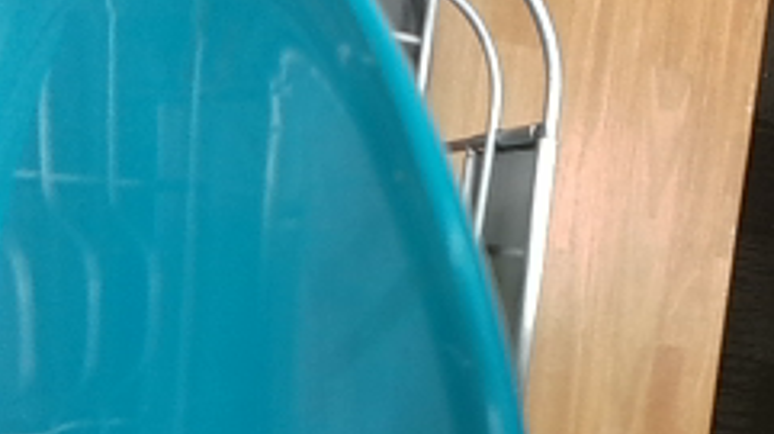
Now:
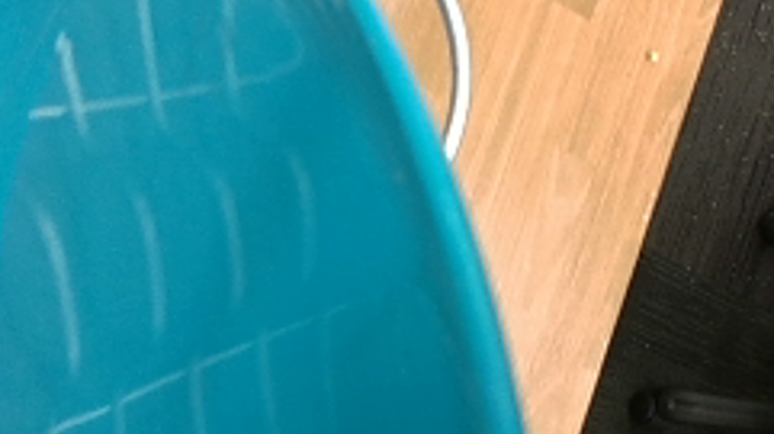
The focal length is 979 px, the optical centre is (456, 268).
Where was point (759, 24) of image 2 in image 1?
out of view
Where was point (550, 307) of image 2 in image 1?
[675, 210]
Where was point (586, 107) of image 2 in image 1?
[672, 23]
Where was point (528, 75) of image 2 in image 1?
[612, 8]
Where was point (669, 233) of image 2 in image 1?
out of view
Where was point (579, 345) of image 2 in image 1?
[709, 238]
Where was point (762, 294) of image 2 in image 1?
out of view
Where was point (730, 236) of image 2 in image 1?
out of view
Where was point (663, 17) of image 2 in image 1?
out of view
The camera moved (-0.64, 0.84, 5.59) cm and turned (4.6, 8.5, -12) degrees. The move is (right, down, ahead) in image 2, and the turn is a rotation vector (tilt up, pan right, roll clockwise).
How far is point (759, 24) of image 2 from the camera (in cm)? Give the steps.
In image 1: out of view, so can't triangulate
Estimated depth: about 149.9 cm
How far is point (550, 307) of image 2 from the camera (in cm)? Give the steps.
In image 1: (675, 210)
Lens distortion: small
With the camera's turn undone = (675, 210) rotated by (-4.6, -8.5, 12) degrees = (526, 319)
Parallax in x = 526 - 550 = -24 px
Pixels from centre = 526 - 456 = 70 px
Depth = (focal length * move right - pixels from centre * move ahead) / parallax = (979 * (-0.64) - 70 * 5.59) / (-24) = (-626.56 - 391.3) / (-24) = -1017.86 / (-24) = 42.4 cm
